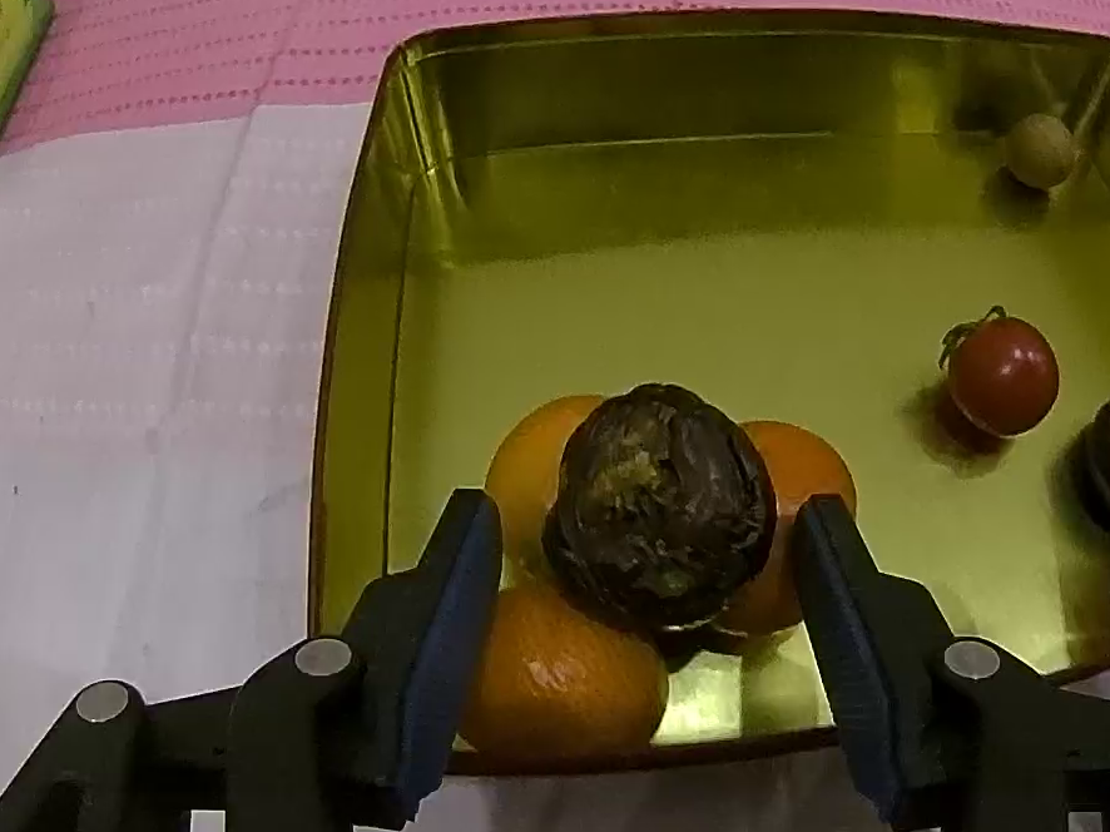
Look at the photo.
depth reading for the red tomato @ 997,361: 7 inches
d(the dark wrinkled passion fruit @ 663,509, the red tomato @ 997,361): 4 inches
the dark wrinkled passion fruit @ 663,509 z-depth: 4 inches
